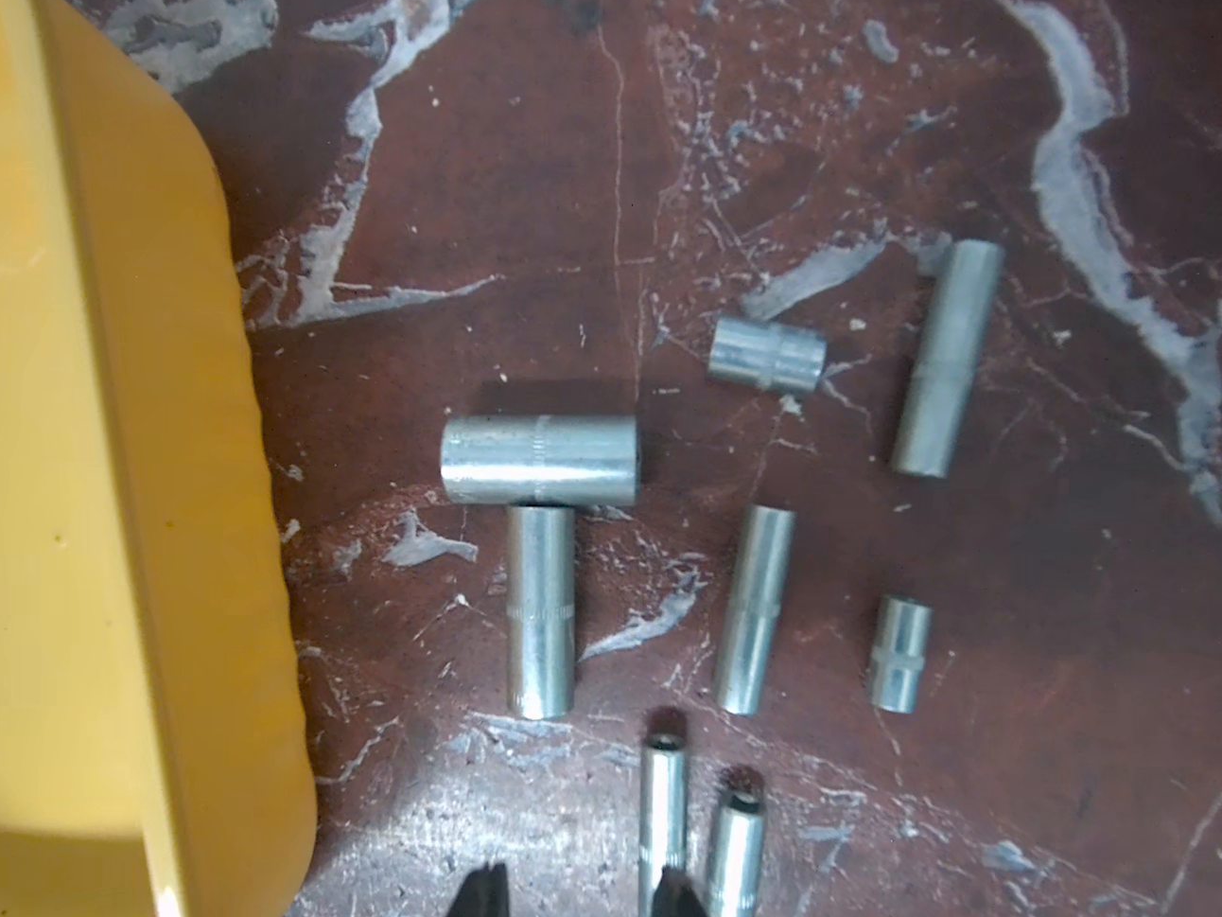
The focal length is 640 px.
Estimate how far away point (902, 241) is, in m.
0.147
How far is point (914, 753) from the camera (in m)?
0.156
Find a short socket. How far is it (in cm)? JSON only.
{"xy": [766, 355], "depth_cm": 14.2}
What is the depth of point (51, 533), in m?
0.187
